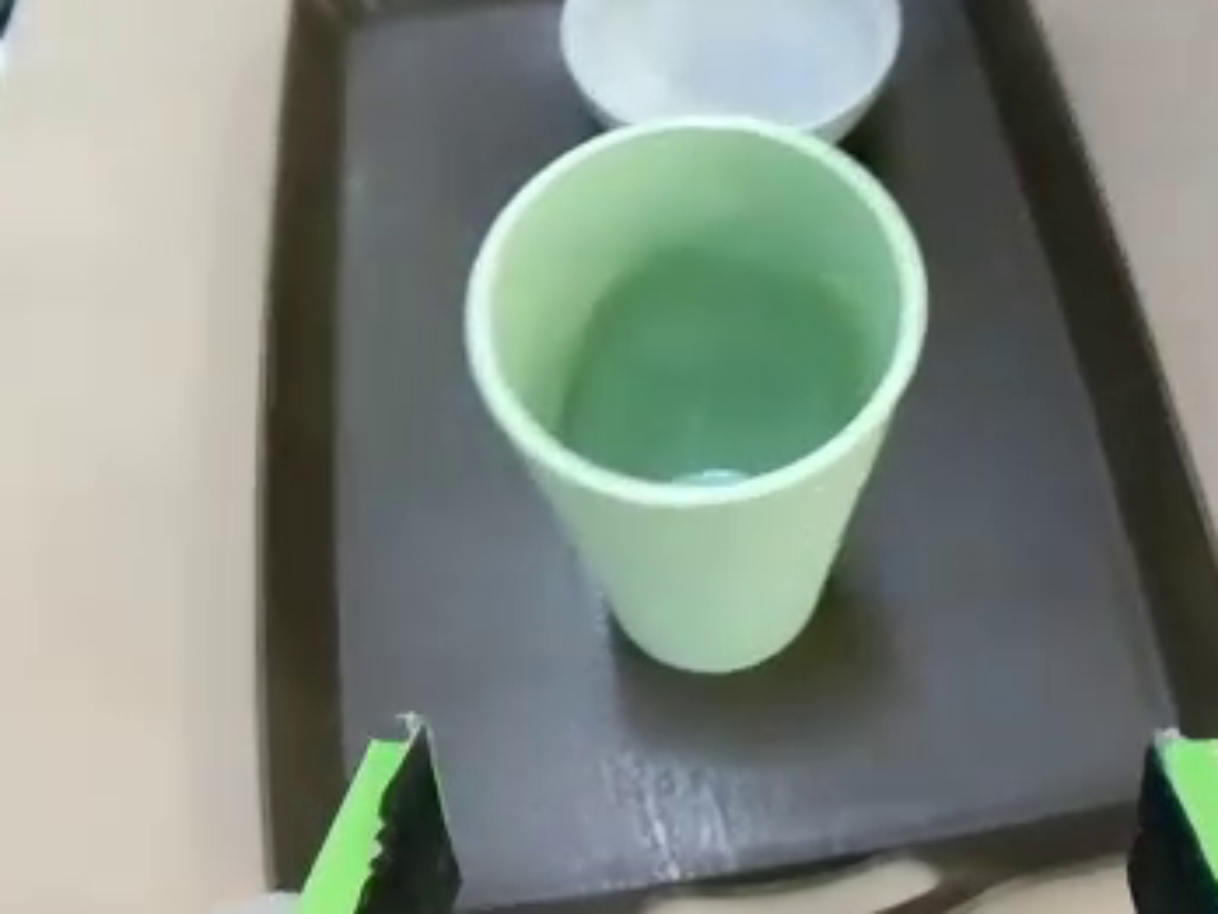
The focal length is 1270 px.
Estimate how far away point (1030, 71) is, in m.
0.46
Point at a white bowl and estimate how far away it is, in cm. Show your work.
Location: (715, 8)
Endpoints: (565, 8), (901, 30)
Span in pixels = √((901 − 565)² + (30 − 8)²) = 337 px
Physical span ≈ 11.7 cm
Depth = focal length × physical span / span in pixels = 1270 × 11.7 / 337 = 44.1 cm
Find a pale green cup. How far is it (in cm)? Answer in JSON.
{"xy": [701, 302], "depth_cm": 30.9}
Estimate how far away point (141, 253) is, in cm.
44.6
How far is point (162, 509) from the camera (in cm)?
39.7
